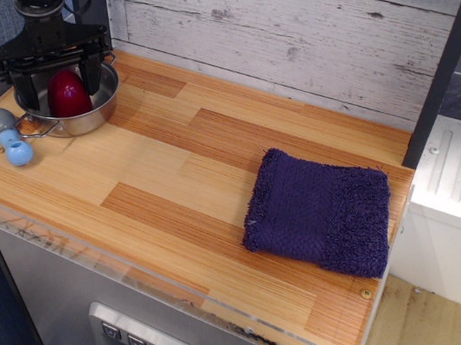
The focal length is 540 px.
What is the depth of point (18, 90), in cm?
47.5
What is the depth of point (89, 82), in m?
0.502
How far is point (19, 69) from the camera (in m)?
0.465
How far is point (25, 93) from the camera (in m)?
0.481
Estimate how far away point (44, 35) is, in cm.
44.4
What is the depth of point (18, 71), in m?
0.463
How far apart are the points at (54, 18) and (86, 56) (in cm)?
5.4
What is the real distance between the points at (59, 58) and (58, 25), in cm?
4.3
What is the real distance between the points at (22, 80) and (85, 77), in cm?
6.6
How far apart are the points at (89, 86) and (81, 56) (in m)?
0.032
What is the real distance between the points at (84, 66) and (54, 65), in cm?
2.8
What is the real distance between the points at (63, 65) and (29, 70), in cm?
3.0
